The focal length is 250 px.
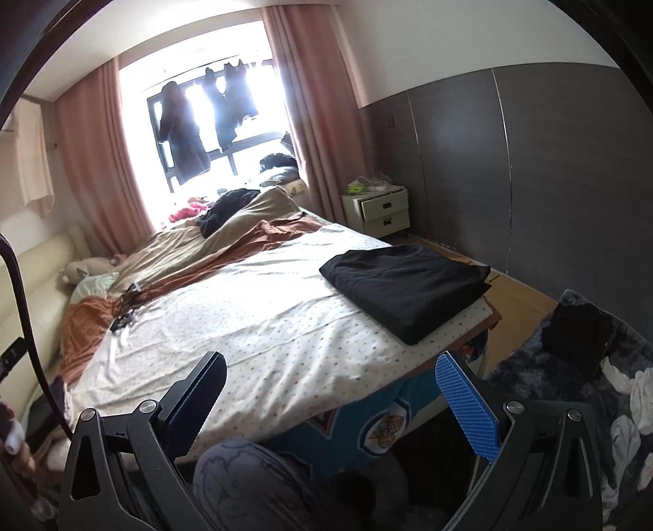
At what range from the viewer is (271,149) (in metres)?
2.473

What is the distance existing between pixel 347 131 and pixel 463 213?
108.5 centimetres

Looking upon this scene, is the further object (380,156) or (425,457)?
(380,156)

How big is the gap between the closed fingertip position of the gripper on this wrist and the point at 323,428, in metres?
0.394

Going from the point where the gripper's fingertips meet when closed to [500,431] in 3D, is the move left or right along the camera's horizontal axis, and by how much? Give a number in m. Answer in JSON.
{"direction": "right", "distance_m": 0.053}

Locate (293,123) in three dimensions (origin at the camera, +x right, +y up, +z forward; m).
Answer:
(-0.263, 1.152, 1.569)

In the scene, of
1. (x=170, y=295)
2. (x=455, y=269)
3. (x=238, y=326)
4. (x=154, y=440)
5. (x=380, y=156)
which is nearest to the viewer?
(x=154, y=440)

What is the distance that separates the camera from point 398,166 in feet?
5.647

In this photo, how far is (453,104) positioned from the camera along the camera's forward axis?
3.290ft

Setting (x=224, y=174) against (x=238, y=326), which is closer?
(x=238, y=326)

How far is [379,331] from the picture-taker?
0.515 meters

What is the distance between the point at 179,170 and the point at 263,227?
1.259 metres

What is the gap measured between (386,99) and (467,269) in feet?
5.279

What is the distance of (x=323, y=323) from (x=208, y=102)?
7.493ft

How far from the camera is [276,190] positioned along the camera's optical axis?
1.503 metres

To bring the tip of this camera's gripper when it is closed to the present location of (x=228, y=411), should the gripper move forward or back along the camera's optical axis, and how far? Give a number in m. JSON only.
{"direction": "forward", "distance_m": 0.265}

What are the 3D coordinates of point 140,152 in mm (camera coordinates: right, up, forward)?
(-1641, 1120, 1502)

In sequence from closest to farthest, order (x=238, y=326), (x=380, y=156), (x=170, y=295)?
1. (x=238, y=326)
2. (x=170, y=295)
3. (x=380, y=156)

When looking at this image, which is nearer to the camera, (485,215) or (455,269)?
(455,269)

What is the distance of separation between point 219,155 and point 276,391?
259.7 cm

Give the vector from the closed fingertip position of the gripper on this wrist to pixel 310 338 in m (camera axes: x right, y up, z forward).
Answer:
(-0.042, -0.087, 0.406)

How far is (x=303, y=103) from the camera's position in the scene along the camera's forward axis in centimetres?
149.1

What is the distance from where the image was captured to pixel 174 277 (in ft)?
3.570

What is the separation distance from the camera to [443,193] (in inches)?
55.92

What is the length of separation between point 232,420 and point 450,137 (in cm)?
159.6

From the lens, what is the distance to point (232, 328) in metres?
0.641

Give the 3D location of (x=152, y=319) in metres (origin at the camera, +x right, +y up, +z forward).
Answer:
(-0.708, -0.150, 0.822)
